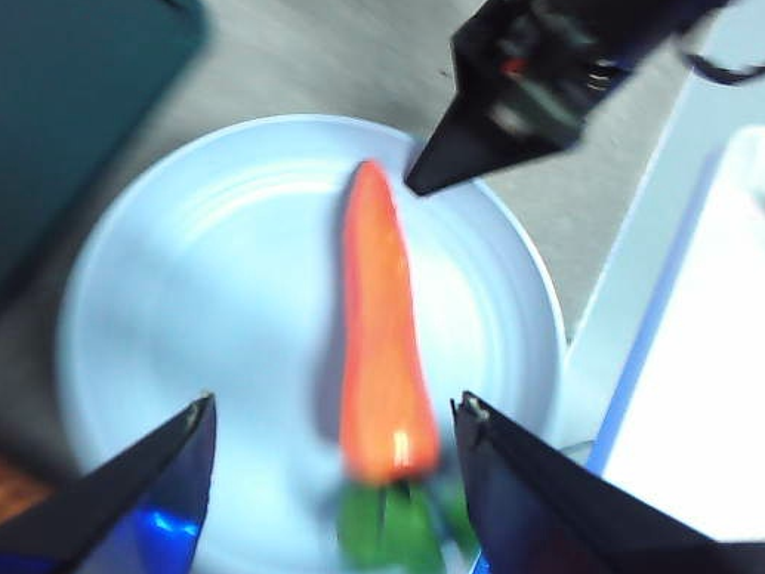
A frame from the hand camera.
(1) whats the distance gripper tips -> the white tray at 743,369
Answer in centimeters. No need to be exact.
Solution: approx. 30 cm
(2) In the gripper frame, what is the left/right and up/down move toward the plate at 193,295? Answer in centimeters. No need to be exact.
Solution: left by 7 cm / down by 4 cm
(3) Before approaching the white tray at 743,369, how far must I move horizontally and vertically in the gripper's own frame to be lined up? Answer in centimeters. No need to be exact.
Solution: right by 21 cm / down by 9 cm
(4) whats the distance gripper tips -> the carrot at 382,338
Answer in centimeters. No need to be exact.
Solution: approx. 16 cm
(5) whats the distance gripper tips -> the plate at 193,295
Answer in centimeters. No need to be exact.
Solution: approx. 19 cm
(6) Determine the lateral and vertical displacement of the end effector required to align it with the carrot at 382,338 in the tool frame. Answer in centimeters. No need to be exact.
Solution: right by 2 cm / down by 5 cm
